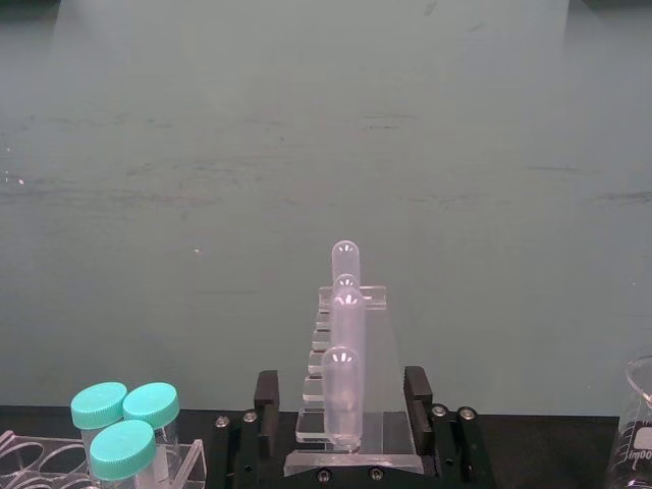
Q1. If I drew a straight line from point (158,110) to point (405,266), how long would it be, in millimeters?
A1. Looks like 512 millimeters.

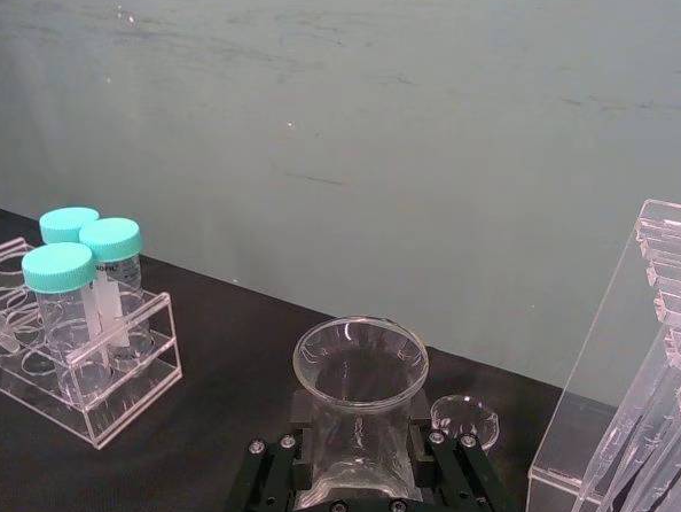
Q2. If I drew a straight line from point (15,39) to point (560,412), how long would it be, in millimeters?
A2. Looks like 1155 millimeters.

